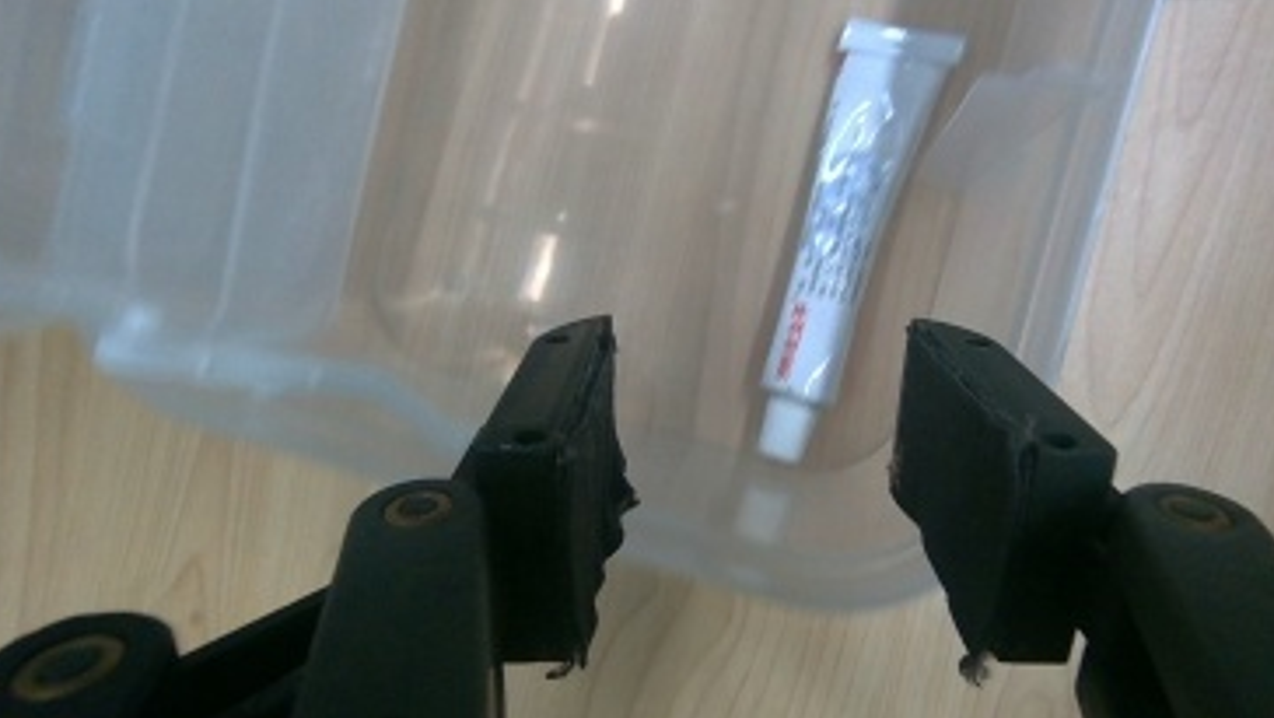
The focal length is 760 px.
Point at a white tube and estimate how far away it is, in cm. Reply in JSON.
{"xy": [897, 61], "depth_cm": 22.6}
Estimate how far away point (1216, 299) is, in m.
0.215
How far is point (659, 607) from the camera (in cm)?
24.2
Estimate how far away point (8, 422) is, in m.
0.276
